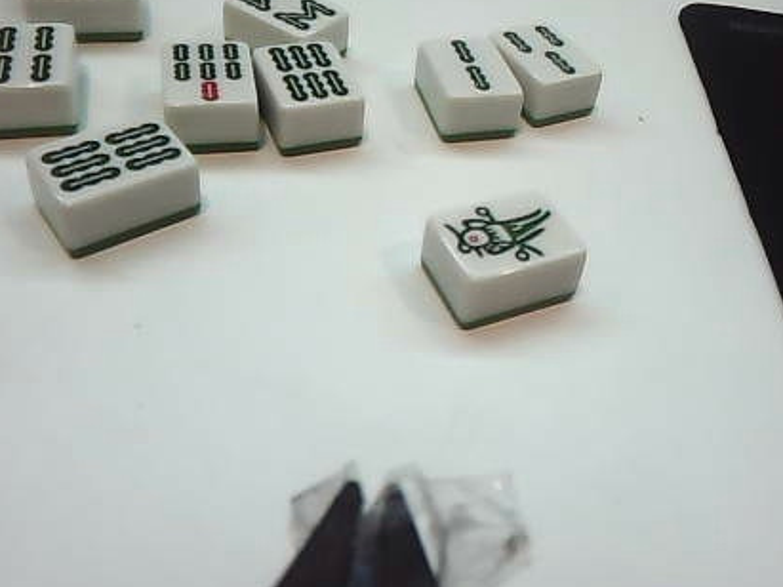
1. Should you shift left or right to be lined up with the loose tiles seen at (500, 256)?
right
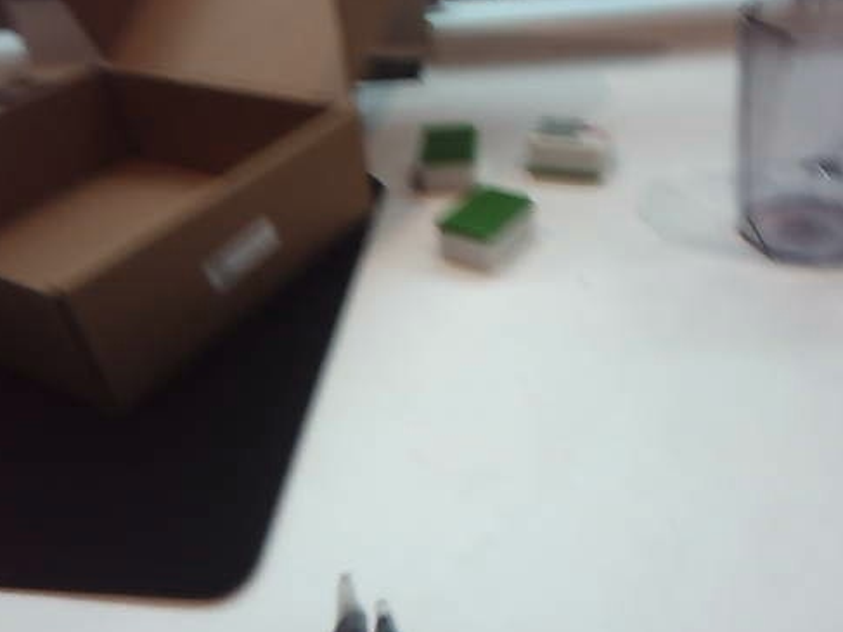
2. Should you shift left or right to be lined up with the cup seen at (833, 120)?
right
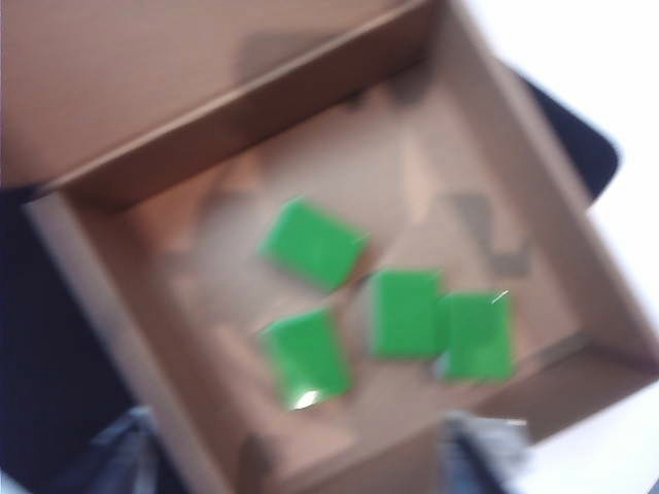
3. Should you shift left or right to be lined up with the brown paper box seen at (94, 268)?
left
